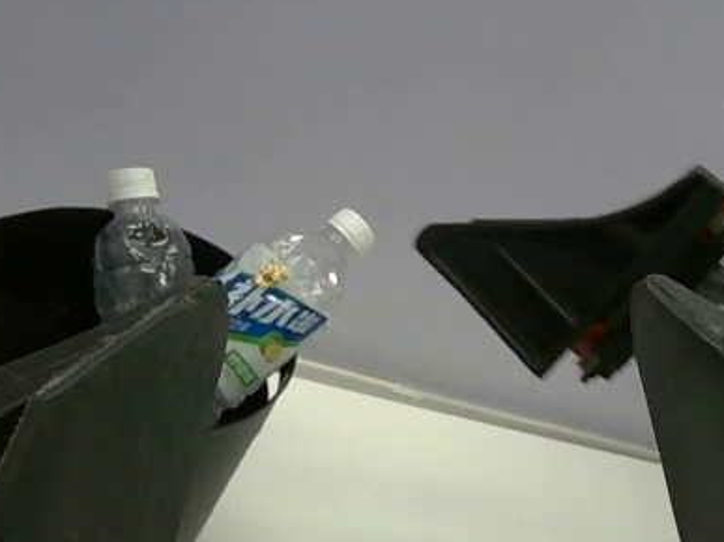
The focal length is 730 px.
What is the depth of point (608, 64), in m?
0.75
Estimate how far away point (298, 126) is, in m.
0.72
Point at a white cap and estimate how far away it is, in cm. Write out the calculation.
Location: (131, 184)
Opposite edges: (107, 186), (155, 182)
Span in the image = √((155 - 107)² + (186 - 182)²) = 48 px
True span ≈ 2.9 cm
Distance from the camera = focal length × true span / span in the image = 730 × 2.9 / 48 = 44.1 cm
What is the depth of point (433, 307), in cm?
86.2
